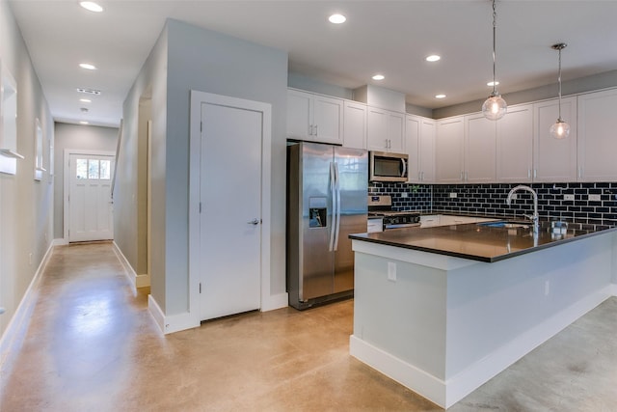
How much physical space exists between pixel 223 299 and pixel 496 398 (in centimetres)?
233

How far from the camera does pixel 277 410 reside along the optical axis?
1919 mm

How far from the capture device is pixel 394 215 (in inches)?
185

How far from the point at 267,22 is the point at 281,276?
96.8 inches

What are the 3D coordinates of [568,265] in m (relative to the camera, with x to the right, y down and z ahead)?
(2.42, 0.56, 3.19)

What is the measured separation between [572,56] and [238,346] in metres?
4.41

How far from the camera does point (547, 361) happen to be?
249cm

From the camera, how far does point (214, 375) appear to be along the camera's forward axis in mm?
2295

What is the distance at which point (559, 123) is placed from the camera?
3398 millimetres

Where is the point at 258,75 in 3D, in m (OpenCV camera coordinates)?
(-0.50, -1.31, 3.46)

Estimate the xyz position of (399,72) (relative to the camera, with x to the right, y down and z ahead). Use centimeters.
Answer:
(112, -164, 422)

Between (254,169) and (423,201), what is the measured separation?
363cm

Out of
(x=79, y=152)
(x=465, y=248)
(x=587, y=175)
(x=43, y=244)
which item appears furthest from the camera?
(x=79, y=152)

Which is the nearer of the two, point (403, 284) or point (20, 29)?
point (403, 284)

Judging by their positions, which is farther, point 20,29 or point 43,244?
point 43,244

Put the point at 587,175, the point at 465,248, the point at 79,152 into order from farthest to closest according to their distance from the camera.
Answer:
1. the point at 79,152
2. the point at 587,175
3. the point at 465,248

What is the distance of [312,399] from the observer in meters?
2.02

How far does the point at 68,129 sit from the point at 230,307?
6.91m

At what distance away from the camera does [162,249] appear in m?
3.10

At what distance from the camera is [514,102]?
4969 mm

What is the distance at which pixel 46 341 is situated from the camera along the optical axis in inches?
110

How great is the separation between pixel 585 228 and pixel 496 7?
2095 mm

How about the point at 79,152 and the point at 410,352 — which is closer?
the point at 410,352
